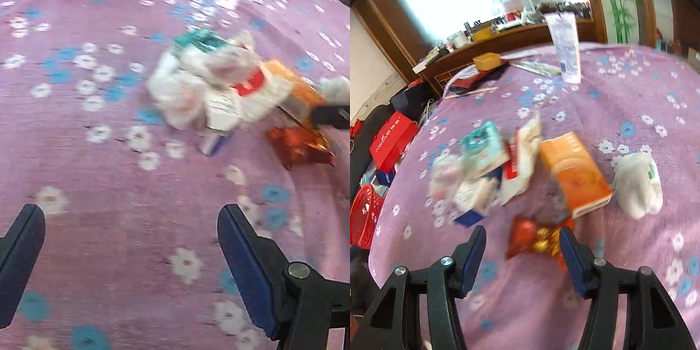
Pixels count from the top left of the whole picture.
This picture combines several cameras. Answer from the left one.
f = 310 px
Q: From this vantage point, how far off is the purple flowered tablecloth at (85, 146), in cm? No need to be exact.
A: approximately 25 cm
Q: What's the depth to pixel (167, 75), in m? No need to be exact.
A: approximately 0.28 m
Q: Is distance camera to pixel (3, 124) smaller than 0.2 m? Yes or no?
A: no
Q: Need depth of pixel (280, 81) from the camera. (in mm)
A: approximately 303 mm
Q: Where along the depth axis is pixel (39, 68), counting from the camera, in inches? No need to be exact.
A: approximately 11 in
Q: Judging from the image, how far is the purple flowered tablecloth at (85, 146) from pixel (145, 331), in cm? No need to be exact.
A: approximately 16 cm
